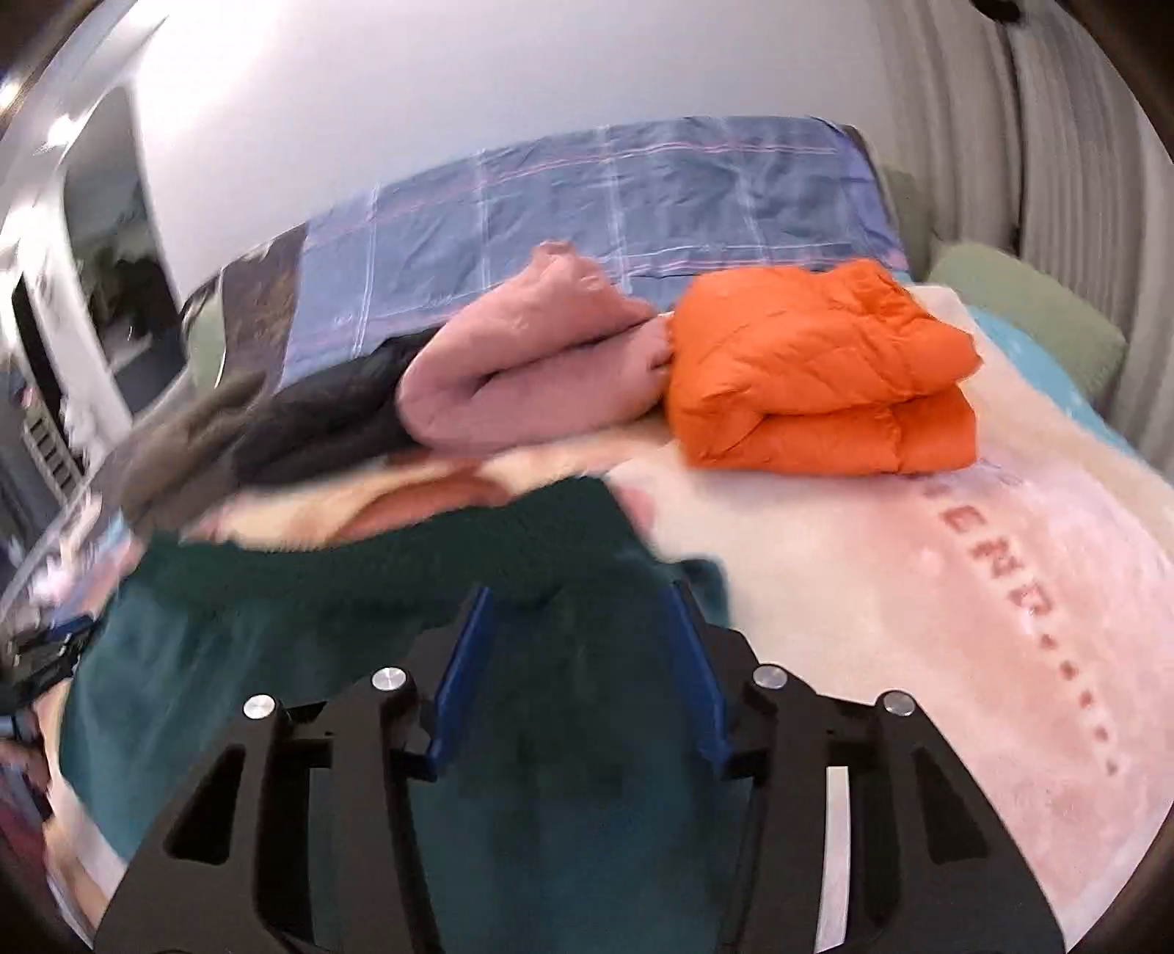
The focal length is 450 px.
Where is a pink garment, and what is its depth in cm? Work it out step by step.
Pixel: (552, 356)
Endpoints: (446, 450), (630, 297)
Size in pixels = √((630 - 446)² + (450 - 297)²) = 239 px
Physical size ≈ 20.2 cm
Depth = focal length × physical size / size in pixels = 450 × 20.2 / 239 = 38.0 cm
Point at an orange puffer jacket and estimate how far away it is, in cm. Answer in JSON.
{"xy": [797, 372], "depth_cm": 23.4}
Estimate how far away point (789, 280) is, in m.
0.35
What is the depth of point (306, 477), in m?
0.38
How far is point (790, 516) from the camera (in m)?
0.24
